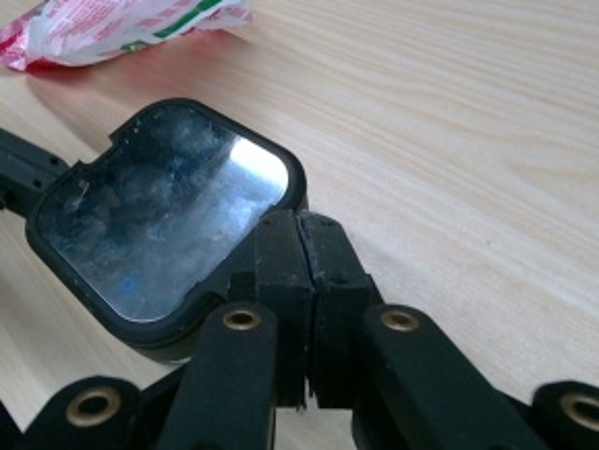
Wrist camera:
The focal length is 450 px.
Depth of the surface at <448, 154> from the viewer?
0.242 metres
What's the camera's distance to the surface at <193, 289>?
0.109 metres
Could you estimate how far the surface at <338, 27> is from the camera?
0.308 metres
